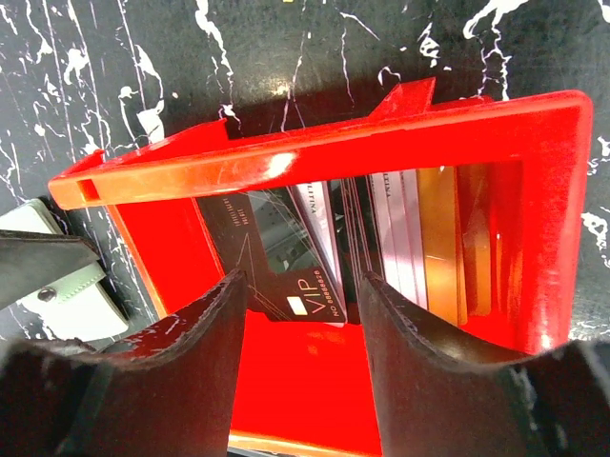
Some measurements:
Please report the distance between the lens and the point at (40, 39). (Unit: metres)
0.184
Depth-wise, which is further back, the point at (52, 320) or the point at (262, 414)?
point at (52, 320)
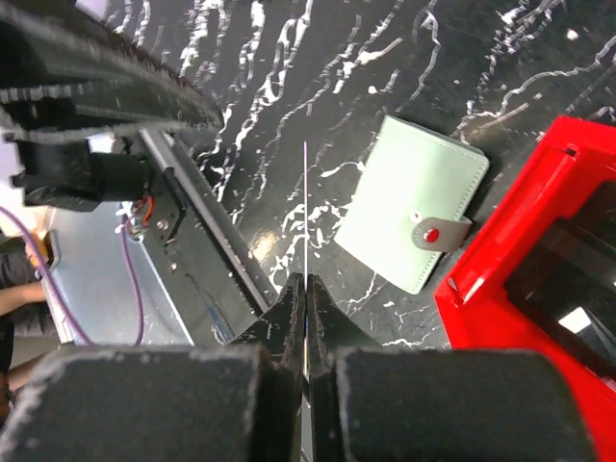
Please report the distance between the lens and the point at (245, 89). (Unit: metres)
0.376
Depth-wise, which is further back, the point at (274, 383) or the point at (526, 243)?
point at (526, 243)
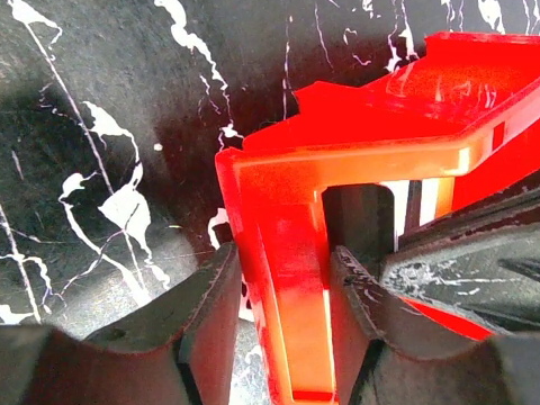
Please report the distance between the lens and the point at (515, 6). (Unit: metres)
0.278
Depth-wise, which is further back, the point at (447, 39) or the point at (37, 303)?
point at (447, 39)
